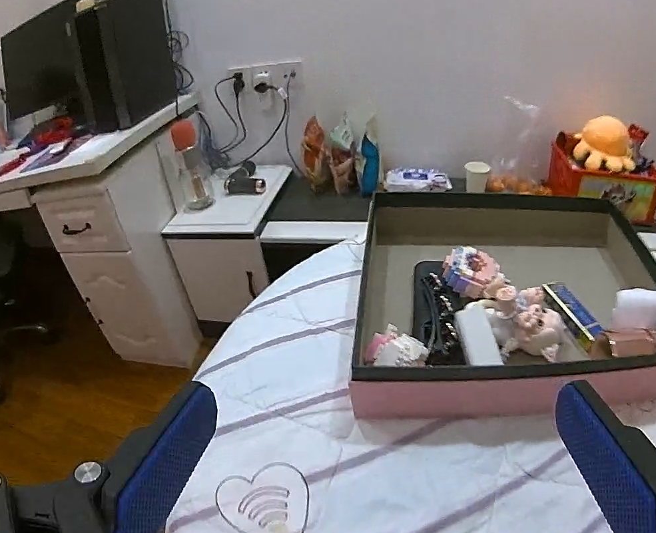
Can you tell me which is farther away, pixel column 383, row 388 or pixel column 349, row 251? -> pixel column 349, row 251
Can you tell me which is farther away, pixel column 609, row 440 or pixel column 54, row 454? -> pixel column 54, row 454
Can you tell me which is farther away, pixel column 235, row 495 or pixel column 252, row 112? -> pixel column 252, row 112
